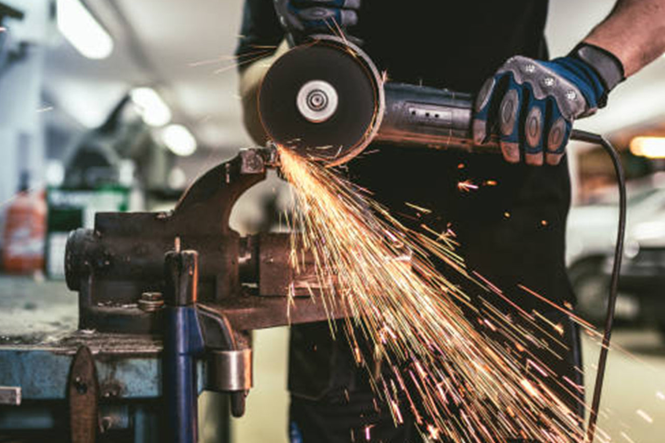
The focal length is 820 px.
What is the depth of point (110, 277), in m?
0.802
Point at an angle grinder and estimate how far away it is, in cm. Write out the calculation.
Position in the image: (356, 106)
Endpoints: (260, 89), (589, 138)
Apparent size = sqrt((589 - 260)^2 + (138 - 89)^2) = 333 px
Real size ≈ 33.6 cm
Distance = focal length * real size / apparent size = 820 * 33.6 / 333 = 82.7 cm
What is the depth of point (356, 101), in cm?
82.8
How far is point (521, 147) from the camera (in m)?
0.842
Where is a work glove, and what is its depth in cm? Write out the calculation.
Position in the image: (543, 102)
Endpoints: (474, 142), (617, 59)
Apparent size = sqrt((617 - 474)^2 + (142 - 59)^2) = 165 px
Real size ≈ 16.8 cm
Distance = focal length * real size / apparent size = 820 * 16.8 / 165 = 83.5 cm
